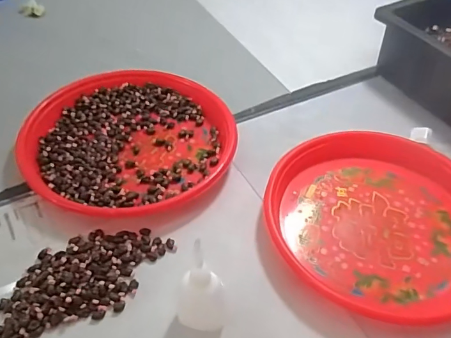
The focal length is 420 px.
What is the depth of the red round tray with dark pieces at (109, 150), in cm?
50.3
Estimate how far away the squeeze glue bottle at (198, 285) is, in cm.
33.5
